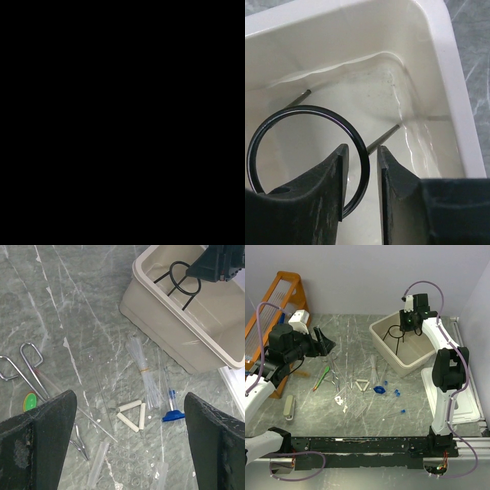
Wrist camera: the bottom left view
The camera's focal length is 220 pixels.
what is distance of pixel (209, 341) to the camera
39.6 centimeters
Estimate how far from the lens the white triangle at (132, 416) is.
45.1 centimeters
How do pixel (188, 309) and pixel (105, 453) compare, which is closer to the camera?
Pixel (105, 453)
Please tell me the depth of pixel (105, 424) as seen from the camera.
42.5 centimeters
